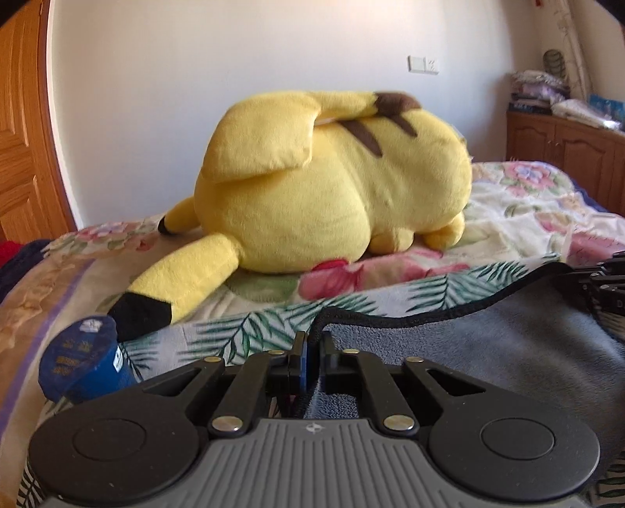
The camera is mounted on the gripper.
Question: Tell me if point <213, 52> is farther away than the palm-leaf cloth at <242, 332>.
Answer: Yes

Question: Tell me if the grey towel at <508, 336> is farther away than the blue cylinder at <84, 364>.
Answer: Yes

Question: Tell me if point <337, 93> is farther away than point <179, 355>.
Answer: Yes

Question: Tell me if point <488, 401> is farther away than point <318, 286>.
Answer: No

